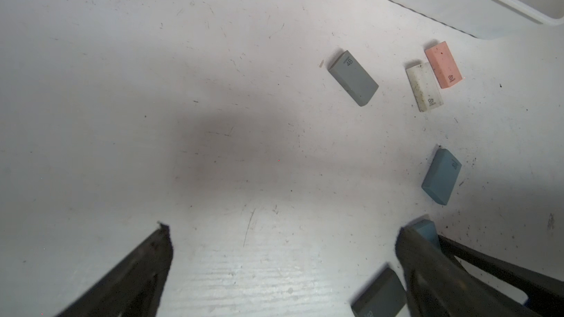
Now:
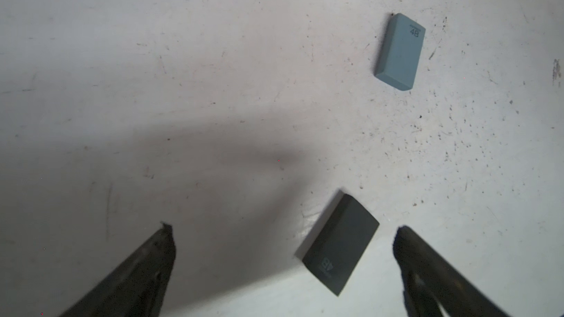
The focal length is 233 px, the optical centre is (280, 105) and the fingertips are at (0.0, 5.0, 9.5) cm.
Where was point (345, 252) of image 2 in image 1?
[384, 310]
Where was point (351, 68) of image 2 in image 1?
[407, 176]
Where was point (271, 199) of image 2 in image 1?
[340, 254]
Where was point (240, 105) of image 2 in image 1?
[335, 181]
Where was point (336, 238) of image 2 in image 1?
[379, 298]
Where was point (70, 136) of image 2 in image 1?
[241, 171]
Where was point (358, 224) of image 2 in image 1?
[395, 293]
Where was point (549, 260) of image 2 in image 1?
out of view
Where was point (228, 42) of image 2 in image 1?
[337, 137]
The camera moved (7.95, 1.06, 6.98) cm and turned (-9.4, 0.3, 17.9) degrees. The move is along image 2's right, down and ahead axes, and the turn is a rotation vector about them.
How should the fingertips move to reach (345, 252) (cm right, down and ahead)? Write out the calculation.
Same point in image 1: (384, 310)
Lens distortion: small
Corrected for the turn = (384, 310) rotated by (9.4, -0.3, -17.9) degrees = (418, 215)
Disparity in x = 418 - 345 = 73 px
Pixels from centre = 418 - 280 = 138 px
Depth = (focal length * move right - pixels from centre * move ahead) / disparity = (233 * 7.95 - 138 * 6.98) / 73 = (1852.35 - 963.24) / 73 = 889.11 / 73 = 12.2 cm
Right of the camera: about 3.4 cm
Down from the camera: about 7.2 cm
From the fingertips = (right, down, depth) - fingertips = (3.4, 7.2, 12.2) - (0.0, 5.0, 9.5) = (3.4, 2.2, 2.7) cm
If I closed now, would that point be between the fingertips? no
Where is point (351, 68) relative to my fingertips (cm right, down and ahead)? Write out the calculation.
Same point in image 1: (407, 176)
Lens distortion: small
Corrected for the turn = (407, 176) rotated by (9.4, -0.3, -17.9) degrees = (412, 96)
Disparity in x = 412 - 351 = 61 px
Pixels from centre = 412 - 280 = 132 px
Depth = (focal length * move right - pixels from centre * move ahead) / disparity = (233 * 7.95 - 132 * 6.98) / 61 = (1852.35 - 921.36) / 61 = 930.99 / 61 = 15.3 cm
Right of the camera = (x - centre x) * depth / focal length = (351 - 280) * 15.3 / 233 = 4.7 cm
Down from the camera = (y - centre y) * depth / focal length = (68 - 105) * 15.3 / 233 = -2.4 cm
From the fingertips = (right, down, depth) - fingertips = (4.7, -2.4, 15.3) - (0.0, 5.0, 9.5) = (4.7, -7.4, 5.8) cm
If I closed now, would that point be between the fingertips? no
